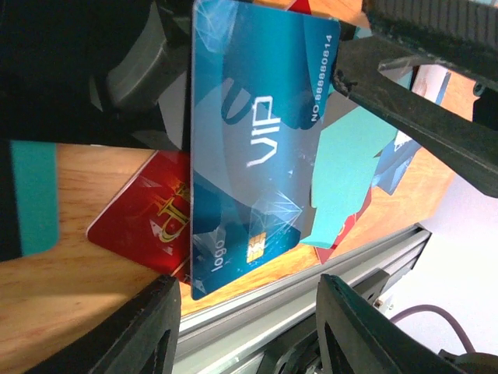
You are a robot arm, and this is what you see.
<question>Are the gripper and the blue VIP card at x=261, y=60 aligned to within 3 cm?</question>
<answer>nope</answer>
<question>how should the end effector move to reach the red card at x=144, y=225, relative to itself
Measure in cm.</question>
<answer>left 2.7, up 2.8, back 0.5</answer>
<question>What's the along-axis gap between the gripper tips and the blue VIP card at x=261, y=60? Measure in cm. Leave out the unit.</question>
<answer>1.4</answer>
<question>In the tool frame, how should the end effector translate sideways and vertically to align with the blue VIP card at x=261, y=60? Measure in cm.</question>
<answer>right 0.3, up 6.7</answer>
